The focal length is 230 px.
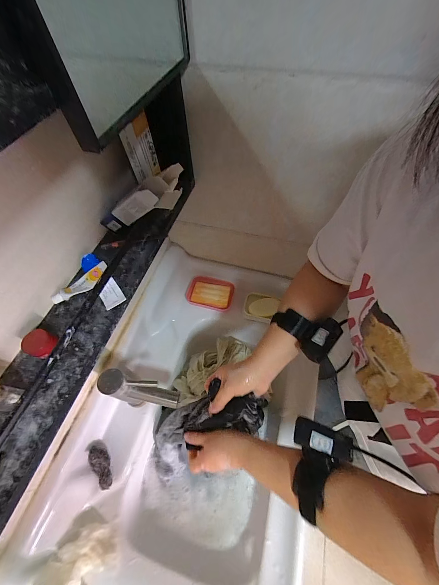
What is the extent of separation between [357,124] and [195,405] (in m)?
0.58

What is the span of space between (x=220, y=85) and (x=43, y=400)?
1.615 ft

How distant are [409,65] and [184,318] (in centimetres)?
62.1

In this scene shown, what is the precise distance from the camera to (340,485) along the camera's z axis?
0.27 m

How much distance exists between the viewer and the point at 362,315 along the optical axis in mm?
294

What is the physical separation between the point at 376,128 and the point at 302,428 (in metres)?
0.43

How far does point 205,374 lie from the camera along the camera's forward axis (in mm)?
531

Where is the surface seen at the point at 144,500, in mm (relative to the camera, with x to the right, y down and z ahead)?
(-160, 446, 502)

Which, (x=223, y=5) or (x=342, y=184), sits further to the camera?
(x=342, y=184)

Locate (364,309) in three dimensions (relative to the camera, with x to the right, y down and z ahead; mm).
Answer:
(181, 21, 292)

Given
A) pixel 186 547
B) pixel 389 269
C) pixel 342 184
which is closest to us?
pixel 389 269

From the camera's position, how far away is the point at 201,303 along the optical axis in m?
0.66

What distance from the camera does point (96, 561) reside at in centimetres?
41.0

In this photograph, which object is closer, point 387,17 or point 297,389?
point 387,17

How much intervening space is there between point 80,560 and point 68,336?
44.6cm

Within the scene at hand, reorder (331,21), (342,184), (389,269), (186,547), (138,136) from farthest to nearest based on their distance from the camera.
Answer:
(186,547) > (342,184) > (138,136) > (331,21) > (389,269)

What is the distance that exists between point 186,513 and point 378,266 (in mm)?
602

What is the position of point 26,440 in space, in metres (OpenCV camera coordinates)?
(-0.212, 0.163, 0.257)

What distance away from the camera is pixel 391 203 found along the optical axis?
0.22m

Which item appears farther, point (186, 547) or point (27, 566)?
point (186, 547)

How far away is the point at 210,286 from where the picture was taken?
69.1cm

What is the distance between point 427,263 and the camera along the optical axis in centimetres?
19.6

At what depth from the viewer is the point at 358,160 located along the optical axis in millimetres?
370
